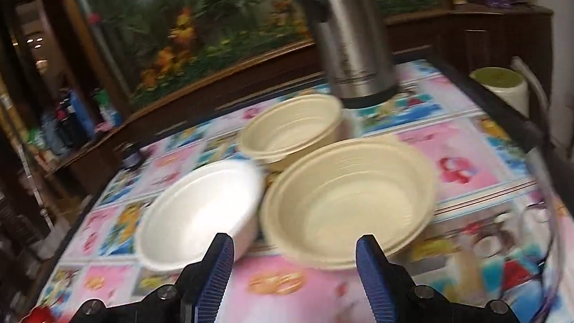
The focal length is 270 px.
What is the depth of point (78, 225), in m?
0.47
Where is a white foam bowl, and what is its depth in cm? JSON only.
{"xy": [201, 214], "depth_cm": 30.4}
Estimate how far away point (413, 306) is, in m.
0.07
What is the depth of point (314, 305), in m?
0.19
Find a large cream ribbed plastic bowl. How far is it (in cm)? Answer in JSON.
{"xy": [349, 205], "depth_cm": 26.2}
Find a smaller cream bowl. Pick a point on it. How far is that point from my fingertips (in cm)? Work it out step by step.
Where the fingertips would meet: at (294, 244), depth ≈ 12.9 cm
Smaller cream bowl: at (292, 132), depth ≈ 40.7 cm
Forward = object depth − fingertip depth = 40.7 − 12.9 = 27.8 cm
Right of the fingertips ≈ -0.1 cm
Down from the fingertips ≈ -9.1 cm
Straight-line distance = √(forward² + right² + down²) = √(27.8² + (-0.1)² + (-9.1)²) = 29.3 cm
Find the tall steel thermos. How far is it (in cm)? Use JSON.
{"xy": [342, 10], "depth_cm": 33.3}
